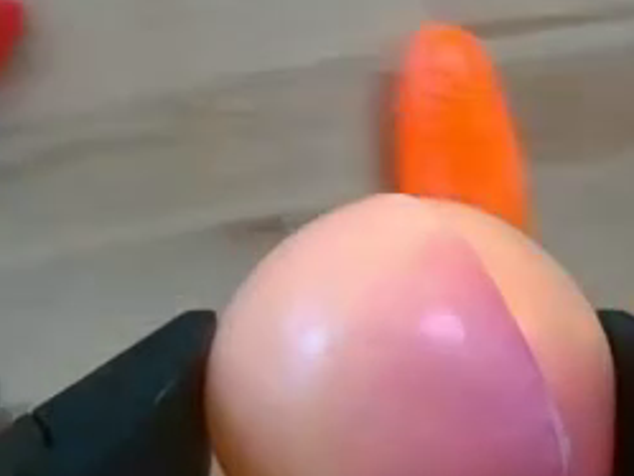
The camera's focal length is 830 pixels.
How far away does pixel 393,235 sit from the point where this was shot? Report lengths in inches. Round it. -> approx. 4 in
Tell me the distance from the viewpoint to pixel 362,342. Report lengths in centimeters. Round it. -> approx. 9 cm
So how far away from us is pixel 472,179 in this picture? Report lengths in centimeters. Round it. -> approx. 23 cm
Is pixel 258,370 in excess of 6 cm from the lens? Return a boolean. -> true
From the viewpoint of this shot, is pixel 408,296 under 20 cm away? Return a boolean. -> true
